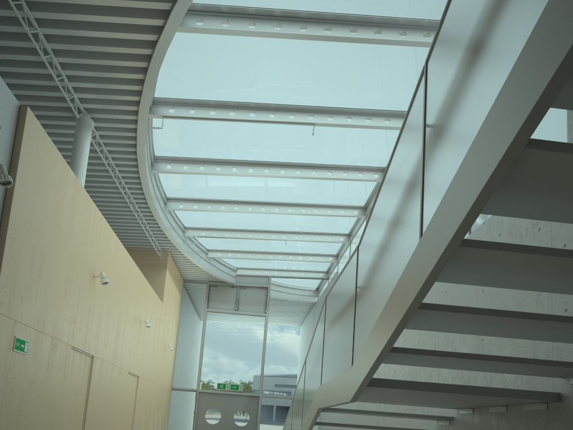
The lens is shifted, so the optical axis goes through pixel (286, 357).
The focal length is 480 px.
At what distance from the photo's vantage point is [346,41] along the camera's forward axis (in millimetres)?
5655

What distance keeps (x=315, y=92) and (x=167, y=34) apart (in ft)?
8.12

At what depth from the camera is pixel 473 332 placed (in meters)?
2.95

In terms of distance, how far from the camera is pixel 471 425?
193 inches

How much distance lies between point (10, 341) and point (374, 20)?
5439mm

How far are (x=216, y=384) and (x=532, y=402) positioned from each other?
1211 centimetres

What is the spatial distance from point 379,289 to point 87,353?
530 centimetres

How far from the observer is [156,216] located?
10.1 metres

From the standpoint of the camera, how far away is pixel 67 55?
5551 mm

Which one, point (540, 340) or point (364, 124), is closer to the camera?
point (540, 340)

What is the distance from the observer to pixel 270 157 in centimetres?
869

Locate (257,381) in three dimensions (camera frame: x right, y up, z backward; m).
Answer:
(-0.92, -0.76, -15.21)

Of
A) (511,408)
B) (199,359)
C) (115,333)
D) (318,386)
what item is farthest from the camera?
(199,359)

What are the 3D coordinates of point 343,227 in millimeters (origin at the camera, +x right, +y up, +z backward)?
(1434, 3290, -12006)

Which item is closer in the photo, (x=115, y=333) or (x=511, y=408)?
(x=511, y=408)

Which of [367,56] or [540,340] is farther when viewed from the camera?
[367,56]

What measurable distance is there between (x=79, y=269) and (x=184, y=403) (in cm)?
897

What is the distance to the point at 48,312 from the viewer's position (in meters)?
5.52

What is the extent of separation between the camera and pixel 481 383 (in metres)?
4.78

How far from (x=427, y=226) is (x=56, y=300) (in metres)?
4.90

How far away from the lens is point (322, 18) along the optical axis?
558 cm

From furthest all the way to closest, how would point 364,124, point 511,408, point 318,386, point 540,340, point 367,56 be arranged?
point 364,124 → point 367,56 → point 318,386 → point 511,408 → point 540,340

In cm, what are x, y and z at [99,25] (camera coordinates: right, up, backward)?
(-203, 360, -516)
